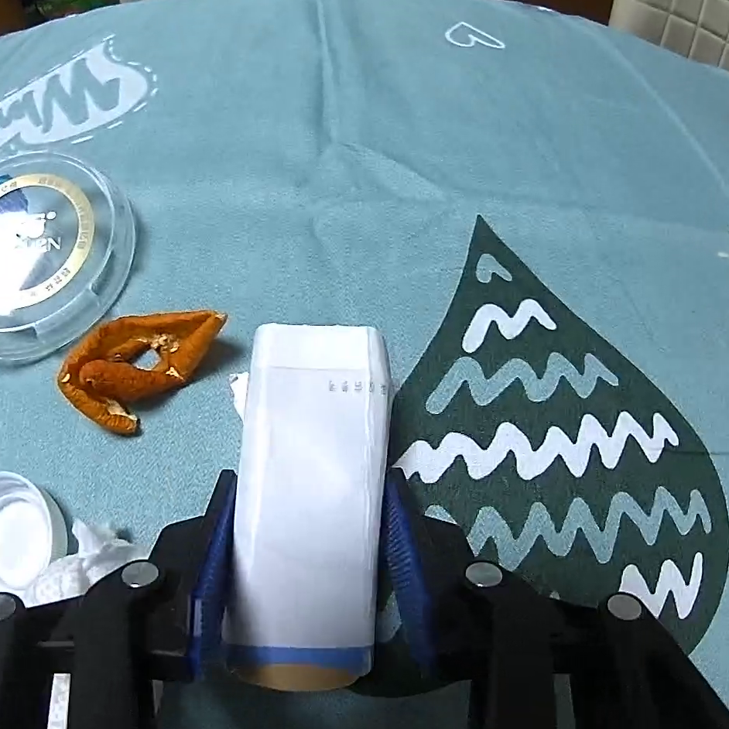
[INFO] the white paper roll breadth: 32 mm.
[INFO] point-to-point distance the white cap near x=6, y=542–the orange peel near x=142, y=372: 71 mm.
